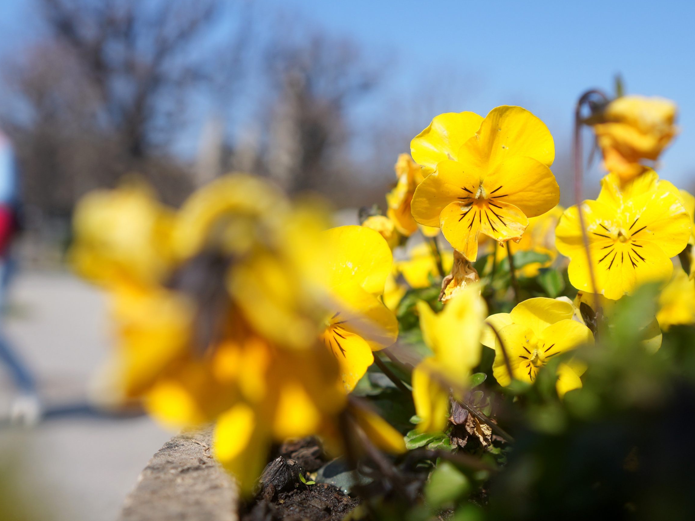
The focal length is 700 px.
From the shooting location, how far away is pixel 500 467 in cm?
67

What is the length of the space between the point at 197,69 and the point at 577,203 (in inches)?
828

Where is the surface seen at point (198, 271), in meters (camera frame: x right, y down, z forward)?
(-0.09, 0.01, 0.42)

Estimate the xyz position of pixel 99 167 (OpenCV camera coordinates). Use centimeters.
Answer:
(-820, -306, 2324)

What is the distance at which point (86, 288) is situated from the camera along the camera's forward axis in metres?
12.8

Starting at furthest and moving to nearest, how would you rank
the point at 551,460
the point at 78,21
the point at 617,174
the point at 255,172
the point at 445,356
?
the point at 255,172 > the point at 78,21 > the point at 617,174 > the point at 445,356 > the point at 551,460

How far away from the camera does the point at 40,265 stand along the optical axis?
16797mm

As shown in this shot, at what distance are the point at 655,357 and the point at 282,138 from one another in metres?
23.0

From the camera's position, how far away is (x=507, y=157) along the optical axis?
30.9 inches

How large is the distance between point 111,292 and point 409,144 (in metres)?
0.53

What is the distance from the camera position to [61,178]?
25.2 meters

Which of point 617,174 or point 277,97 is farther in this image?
point 277,97

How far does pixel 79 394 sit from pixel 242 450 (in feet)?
17.5

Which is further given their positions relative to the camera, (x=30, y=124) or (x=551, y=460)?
(x=30, y=124)

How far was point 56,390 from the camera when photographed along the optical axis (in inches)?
213

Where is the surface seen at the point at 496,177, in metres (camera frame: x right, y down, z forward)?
(0.17, -0.09, 0.80)

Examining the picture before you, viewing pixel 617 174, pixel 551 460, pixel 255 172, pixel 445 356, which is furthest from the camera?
pixel 255 172

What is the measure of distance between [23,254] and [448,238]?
19072 mm

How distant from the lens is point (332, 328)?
0.71 metres

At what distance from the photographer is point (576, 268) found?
2.74ft

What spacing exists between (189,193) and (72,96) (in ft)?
15.5

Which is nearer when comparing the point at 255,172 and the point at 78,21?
the point at 78,21

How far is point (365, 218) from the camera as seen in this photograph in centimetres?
121
